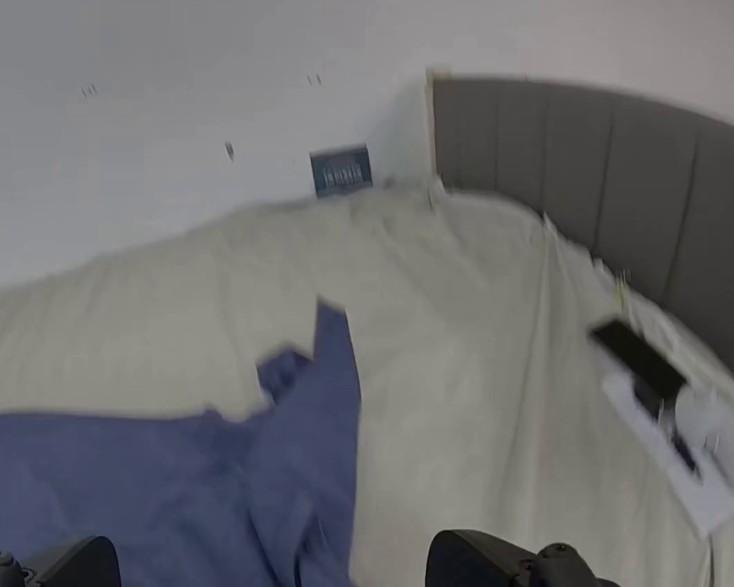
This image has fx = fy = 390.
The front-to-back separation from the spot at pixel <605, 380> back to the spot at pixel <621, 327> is 6.6 cm.
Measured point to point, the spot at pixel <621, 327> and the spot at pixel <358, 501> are 42.5 cm apart.
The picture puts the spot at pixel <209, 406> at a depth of 40.7 cm.
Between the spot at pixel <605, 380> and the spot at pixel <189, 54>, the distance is 113.9 cm.
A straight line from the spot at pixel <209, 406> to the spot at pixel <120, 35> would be 102.1 cm long.
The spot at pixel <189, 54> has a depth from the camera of 87.1 cm.
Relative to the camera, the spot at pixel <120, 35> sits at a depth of 77.3 cm.
